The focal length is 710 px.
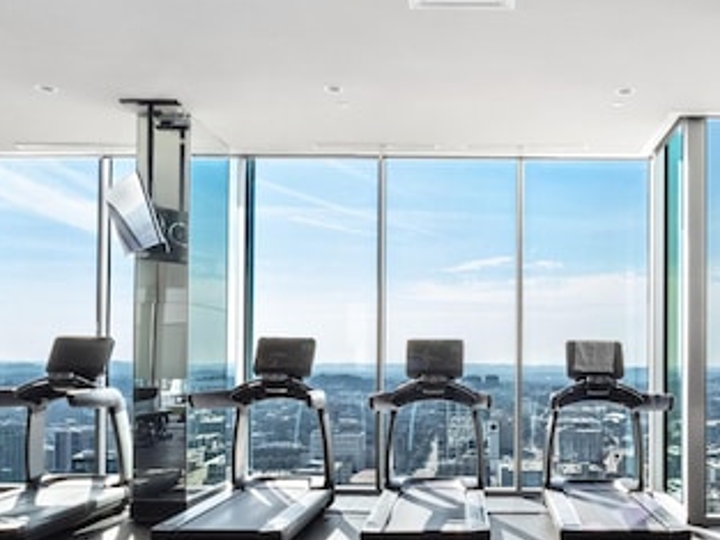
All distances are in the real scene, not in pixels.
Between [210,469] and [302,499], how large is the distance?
1.51 m

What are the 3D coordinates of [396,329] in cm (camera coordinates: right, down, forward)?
(42, 66, 769)

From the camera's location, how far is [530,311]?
7.47 metres

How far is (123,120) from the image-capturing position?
7.16 m

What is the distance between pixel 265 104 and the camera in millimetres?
6517

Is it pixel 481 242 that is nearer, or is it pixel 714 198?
pixel 714 198

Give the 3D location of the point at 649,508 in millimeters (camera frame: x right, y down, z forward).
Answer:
(2284, 1882, 5163)

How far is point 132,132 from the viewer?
748 centimetres

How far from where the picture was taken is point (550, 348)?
736 centimetres

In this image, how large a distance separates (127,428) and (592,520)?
14.6 feet

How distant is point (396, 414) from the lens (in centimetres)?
675

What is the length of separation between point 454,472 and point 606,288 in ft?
8.48

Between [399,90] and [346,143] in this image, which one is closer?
[399,90]

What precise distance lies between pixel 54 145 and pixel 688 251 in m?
6.42

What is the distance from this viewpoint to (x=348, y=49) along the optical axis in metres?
5.23

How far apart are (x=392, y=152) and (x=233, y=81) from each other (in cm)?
219

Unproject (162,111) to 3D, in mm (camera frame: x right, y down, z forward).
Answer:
(-1674, -1354, 6796)

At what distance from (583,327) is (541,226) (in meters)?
1.19

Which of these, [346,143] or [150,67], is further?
[346,143]

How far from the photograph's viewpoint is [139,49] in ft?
18.0

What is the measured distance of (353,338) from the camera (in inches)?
305
